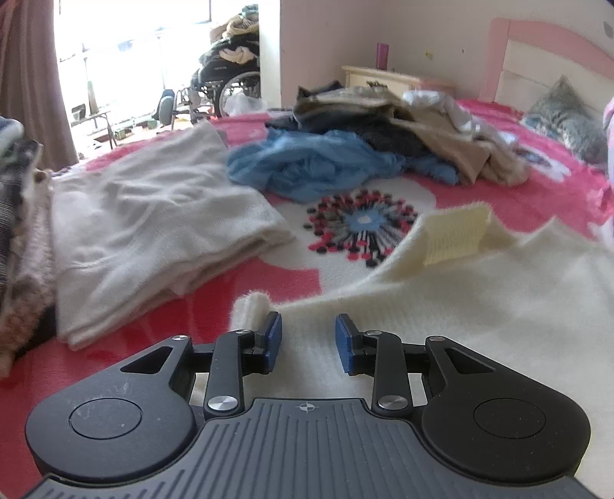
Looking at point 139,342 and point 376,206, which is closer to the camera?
point 139,342

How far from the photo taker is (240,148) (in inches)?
13.54

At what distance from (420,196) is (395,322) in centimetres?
22.6

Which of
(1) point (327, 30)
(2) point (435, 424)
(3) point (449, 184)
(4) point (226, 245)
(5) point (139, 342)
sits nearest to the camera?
(2) point (435, 424)

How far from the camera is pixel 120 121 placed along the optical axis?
217.4 cm

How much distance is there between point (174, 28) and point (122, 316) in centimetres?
314.1

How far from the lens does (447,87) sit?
1.225m

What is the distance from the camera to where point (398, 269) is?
19.9 cm

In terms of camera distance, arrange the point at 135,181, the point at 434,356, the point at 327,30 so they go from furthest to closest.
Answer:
the point at 327,30 → the point at 135,181 → the point at 434,356

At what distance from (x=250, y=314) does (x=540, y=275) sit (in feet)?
0.801

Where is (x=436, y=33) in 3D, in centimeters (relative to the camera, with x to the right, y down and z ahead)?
(74.3, -127.5, 119.4)

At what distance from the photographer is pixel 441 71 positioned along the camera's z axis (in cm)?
131.5

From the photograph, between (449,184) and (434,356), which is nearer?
(434,356)

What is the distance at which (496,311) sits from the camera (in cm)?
17.6

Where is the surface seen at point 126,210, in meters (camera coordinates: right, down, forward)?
(-0.198, -0.044, 0.263)

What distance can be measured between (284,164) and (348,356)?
27.3 centimetres

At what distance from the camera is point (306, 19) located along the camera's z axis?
1.247 metres

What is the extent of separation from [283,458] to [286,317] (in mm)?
115

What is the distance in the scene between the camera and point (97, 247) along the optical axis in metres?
0.222

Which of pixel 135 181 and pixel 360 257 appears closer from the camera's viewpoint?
pixel 360 257

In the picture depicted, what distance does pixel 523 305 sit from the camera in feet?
0.580

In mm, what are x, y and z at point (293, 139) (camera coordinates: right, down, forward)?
(-20, -143, 348)

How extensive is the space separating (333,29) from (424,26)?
56.0 cm
